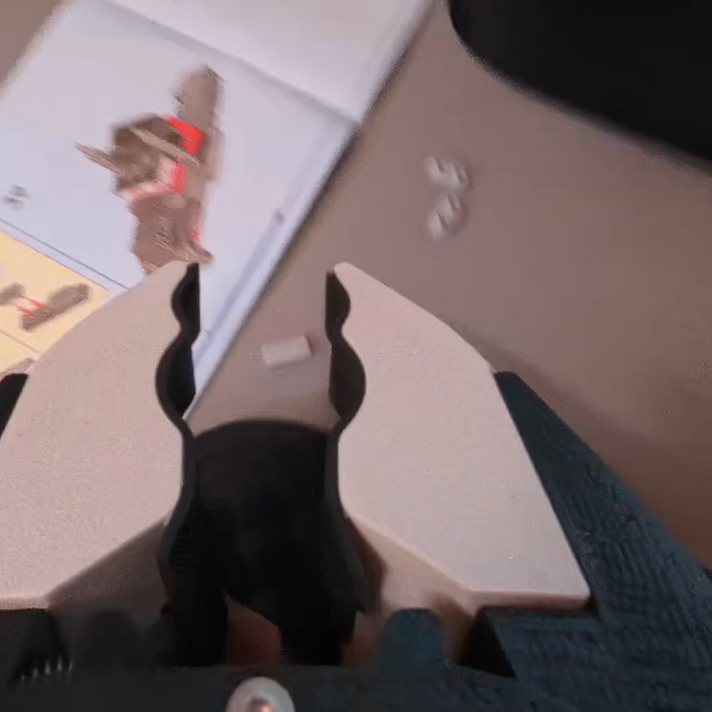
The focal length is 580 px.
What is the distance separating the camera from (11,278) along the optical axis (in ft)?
0.622

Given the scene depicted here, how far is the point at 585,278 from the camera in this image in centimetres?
23.3

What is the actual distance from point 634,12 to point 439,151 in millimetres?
92

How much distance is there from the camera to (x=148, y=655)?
0.519 feet

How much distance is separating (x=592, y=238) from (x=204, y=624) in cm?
19.2

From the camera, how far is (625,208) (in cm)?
24.3

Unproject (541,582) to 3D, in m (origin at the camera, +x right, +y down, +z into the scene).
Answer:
(0.019, 0.024, 0.070)

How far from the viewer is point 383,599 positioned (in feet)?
0.245

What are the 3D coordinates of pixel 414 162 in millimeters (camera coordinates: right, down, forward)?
(20, -77, 231)

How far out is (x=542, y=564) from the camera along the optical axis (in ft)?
0.235

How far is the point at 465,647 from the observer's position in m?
0.070

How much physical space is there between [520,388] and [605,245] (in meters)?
0.163

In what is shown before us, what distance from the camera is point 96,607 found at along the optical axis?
0.204 feet

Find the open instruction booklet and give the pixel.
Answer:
[172,107]
